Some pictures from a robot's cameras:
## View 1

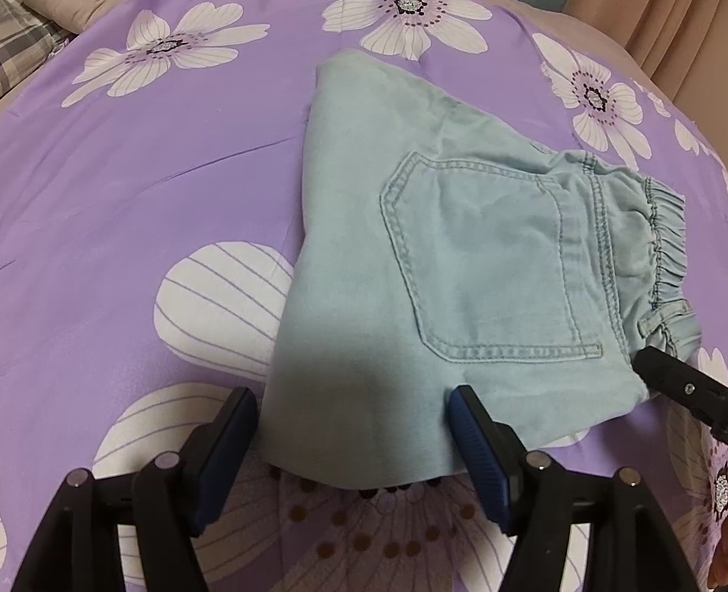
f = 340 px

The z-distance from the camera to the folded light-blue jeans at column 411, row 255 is 12.5cm.
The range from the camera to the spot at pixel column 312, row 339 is 10.4cm.
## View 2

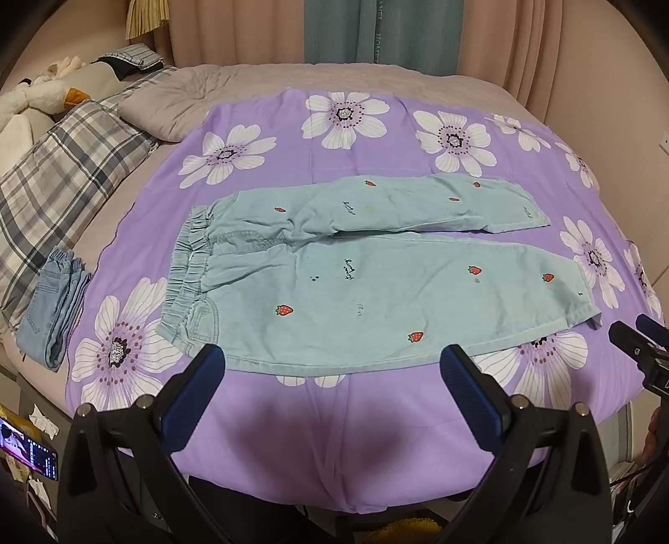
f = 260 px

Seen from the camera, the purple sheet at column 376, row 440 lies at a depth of 21.0cm.
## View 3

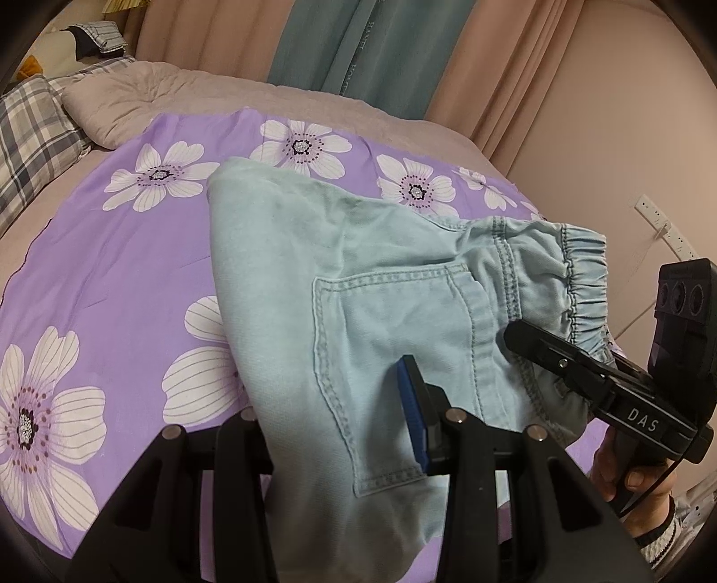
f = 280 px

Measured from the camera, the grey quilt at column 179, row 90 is 64.5cm away.
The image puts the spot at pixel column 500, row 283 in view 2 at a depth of 31.9cm.
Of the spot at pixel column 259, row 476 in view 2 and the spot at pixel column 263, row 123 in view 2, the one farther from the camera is the spot at pixel column 263, row 123 in view 2.
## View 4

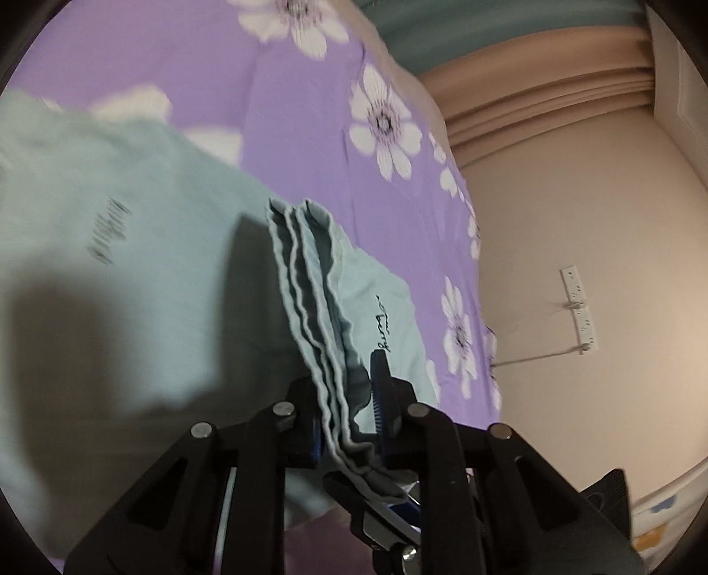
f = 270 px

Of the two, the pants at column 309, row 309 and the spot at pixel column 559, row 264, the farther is the spot at pixel column 559, row 264.
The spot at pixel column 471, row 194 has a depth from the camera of 147.3cm.
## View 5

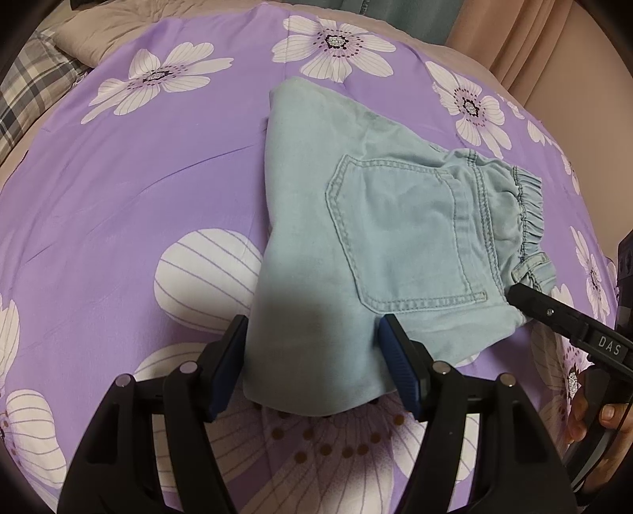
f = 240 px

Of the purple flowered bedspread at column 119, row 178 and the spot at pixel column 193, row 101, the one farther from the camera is the spot at pixel column 193, row 101.
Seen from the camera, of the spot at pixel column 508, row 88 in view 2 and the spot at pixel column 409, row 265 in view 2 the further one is the spot at pixel column 508, row 88 in view 2.
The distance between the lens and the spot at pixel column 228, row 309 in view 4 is 14.3cm.
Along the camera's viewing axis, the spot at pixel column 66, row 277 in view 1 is 12.3cm out.
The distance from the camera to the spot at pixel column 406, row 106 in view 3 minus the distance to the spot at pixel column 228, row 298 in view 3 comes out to 108.0cm.
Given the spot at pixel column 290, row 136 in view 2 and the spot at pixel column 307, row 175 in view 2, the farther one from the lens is the spot at pixel column 290, row 136 in view 2.
